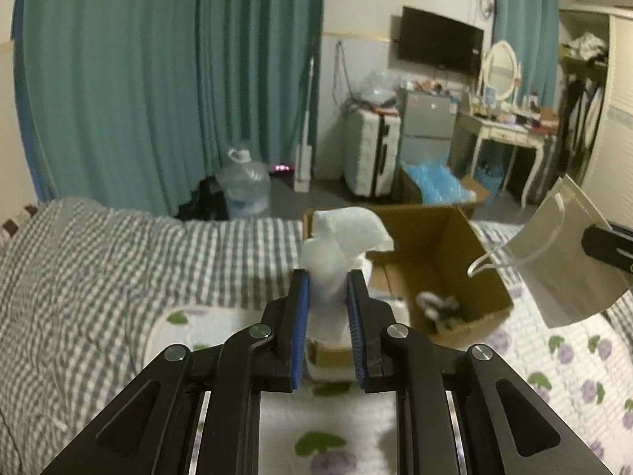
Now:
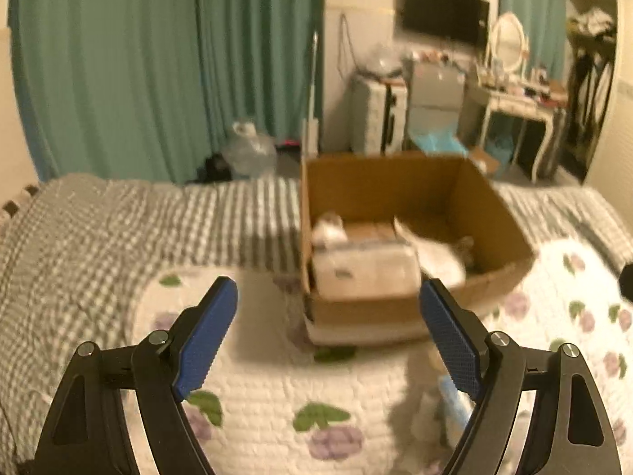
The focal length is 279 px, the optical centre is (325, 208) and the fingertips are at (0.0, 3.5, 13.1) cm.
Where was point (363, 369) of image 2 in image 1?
[357, 402]
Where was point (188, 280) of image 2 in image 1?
[194, 319]
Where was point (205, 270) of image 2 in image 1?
[210, 309]
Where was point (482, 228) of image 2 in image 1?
[467, 279]
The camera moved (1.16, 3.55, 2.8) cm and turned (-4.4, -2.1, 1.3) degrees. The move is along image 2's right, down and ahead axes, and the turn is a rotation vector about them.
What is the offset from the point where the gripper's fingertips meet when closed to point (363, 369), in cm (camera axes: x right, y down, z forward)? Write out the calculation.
In image 1: (357, 402)
Lens distortion: too large to triangulate
Depth ~ 24.0 cm
Right of the camera ~ 3.8 cm
Down from the camera ~ 15.8 cm
Offset = (right, down, depth) - fingertips = (3.8, 15.8, 24.0) - (0.0, 3.5, 13.1) = (3.8, 12.3, 10.9) cm
Between the fingers? no
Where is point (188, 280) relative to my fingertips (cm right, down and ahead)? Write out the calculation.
In image 1: (194, 319)
Lens distortion: too large to triangulate
Depth ~ 30.2 cm
Right of the camera ~ -16.7 cm
Down from the camera ~ 8.8 cm
Offset = (right, down, depth) - fingertips = (-16.7, 8.8, 30.2) - (0.0, 3.5, 13.1) = (-16.7, 5.3, 17.1) cm
Between the fingers? no
